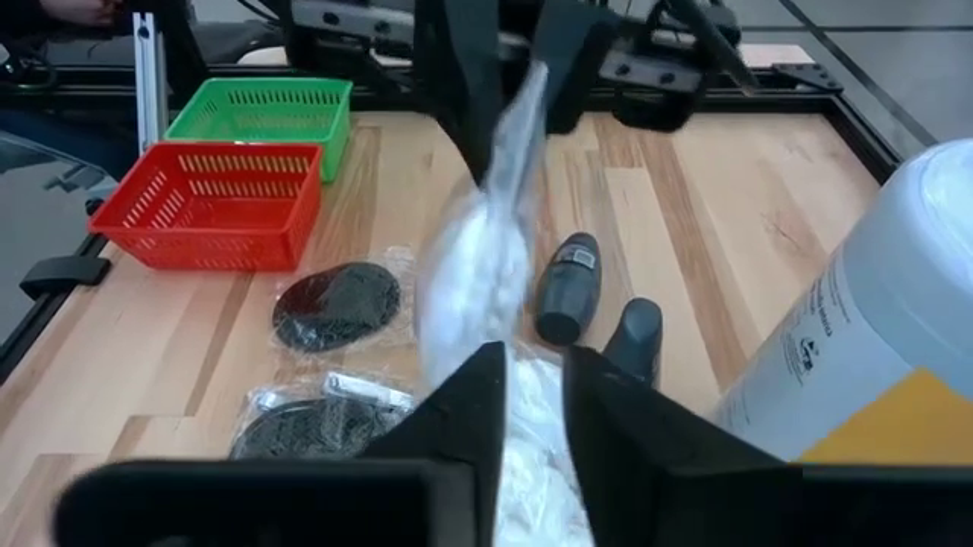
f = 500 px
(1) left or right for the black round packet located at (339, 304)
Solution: left
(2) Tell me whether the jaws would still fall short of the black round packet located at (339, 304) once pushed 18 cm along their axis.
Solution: yes
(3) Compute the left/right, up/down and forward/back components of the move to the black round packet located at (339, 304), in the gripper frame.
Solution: left 12.5 cm, down 9.9 cm and forward 25.3 cm
